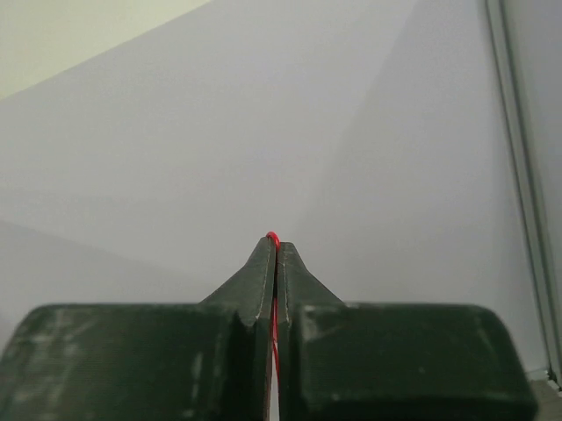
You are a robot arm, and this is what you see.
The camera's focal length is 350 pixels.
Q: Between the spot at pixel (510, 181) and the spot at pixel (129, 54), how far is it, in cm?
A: ~73.4 centimetres
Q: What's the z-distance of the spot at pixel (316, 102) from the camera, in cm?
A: ~61.3 centimetres
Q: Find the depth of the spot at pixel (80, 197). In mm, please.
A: ~677 millimetres
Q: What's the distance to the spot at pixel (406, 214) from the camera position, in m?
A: ~0.665 metres
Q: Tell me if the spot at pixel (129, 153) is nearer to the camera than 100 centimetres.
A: Yes
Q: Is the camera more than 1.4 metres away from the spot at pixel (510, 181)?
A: No
